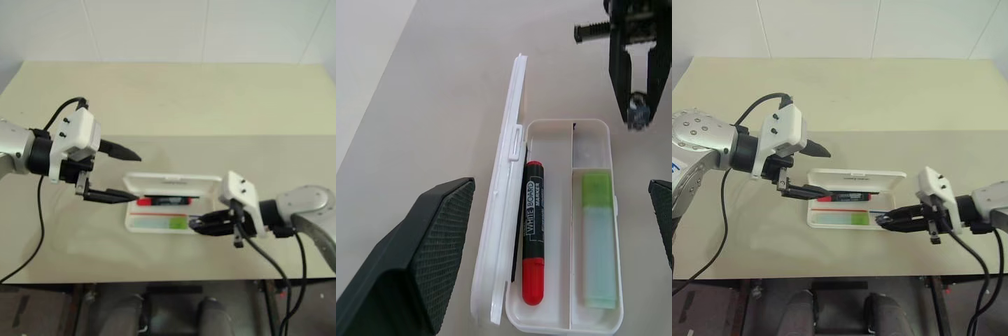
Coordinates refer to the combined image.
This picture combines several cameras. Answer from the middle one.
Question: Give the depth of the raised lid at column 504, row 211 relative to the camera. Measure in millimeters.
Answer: 149 mm.

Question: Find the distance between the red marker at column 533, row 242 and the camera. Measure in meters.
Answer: 0.22 m.

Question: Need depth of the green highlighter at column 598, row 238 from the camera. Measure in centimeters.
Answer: 23 cm.

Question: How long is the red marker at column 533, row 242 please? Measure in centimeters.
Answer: 12 cm.

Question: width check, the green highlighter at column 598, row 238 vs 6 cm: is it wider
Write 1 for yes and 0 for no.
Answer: 0

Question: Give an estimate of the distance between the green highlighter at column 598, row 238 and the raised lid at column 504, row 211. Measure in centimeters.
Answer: 11 cm.

